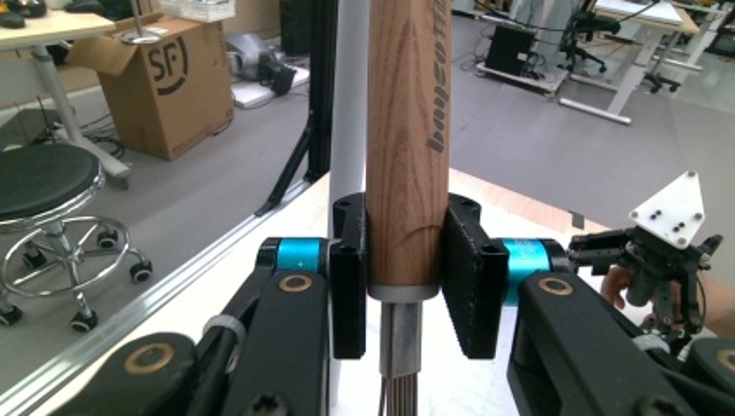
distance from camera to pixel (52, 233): 3.4 ft
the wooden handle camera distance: 0.3 ft
